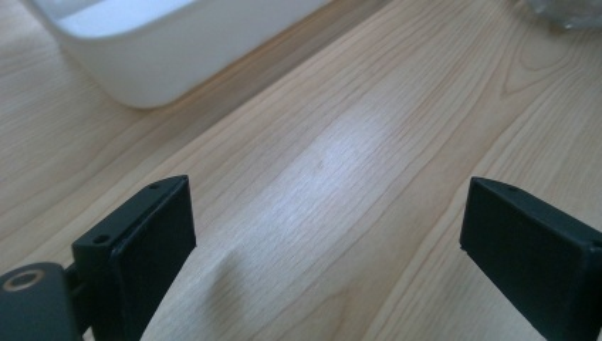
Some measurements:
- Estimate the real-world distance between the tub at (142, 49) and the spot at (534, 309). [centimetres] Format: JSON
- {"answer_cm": 15.1}
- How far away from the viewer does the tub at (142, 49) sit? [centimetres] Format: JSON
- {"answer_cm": 12.2}
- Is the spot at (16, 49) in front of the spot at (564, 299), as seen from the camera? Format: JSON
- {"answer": false}
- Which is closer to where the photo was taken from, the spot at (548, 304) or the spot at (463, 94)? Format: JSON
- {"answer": "spot at (548, 304)"}
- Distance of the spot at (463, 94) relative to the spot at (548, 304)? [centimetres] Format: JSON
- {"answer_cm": 13.1}
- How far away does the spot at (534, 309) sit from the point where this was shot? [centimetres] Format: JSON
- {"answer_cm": 7.1}
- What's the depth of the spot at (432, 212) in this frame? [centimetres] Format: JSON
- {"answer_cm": 13.4}
